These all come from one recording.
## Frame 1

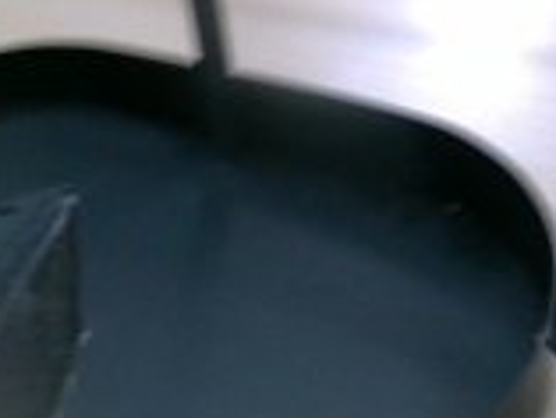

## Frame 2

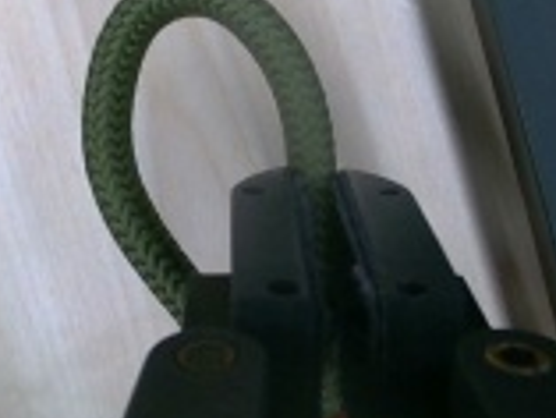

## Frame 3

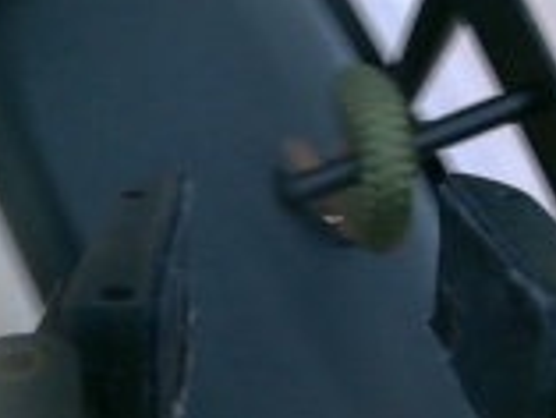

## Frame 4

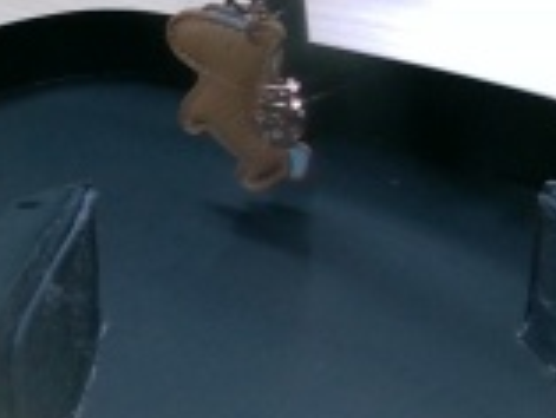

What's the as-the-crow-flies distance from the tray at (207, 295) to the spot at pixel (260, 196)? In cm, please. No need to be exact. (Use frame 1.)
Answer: Roughly 5 cm.
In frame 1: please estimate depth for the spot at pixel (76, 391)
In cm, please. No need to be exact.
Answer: Roughly 20 cm.
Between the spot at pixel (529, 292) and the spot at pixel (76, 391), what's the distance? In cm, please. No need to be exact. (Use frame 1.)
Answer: Somewhere around 13 cm.
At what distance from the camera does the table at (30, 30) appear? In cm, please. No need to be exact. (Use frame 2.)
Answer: 15 cm from the camera.
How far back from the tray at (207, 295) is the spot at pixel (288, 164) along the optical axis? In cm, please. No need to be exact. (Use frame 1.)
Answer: Approximately 5 cm.
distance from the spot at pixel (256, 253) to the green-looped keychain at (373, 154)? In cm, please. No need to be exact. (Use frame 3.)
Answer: 18 cm or so.
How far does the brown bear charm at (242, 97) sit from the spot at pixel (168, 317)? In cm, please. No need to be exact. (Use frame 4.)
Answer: roughly 6 cm
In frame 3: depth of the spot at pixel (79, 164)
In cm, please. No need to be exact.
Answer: About 31 cm.
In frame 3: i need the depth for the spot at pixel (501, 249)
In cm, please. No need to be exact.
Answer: Its depth is about 8 cm.
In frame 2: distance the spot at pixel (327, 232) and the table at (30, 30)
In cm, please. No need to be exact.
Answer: Best guess: 8 cm.
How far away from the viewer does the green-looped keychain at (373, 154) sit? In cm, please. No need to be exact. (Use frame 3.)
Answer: About 12 cm.
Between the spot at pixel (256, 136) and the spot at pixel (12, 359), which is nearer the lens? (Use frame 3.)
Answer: The nearer one is the spot at pixel (12, 359).
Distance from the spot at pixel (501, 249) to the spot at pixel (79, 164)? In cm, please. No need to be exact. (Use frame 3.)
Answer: 25 cm
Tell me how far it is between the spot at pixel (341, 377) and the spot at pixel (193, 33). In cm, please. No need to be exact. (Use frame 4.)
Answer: It comes to 10 cm.
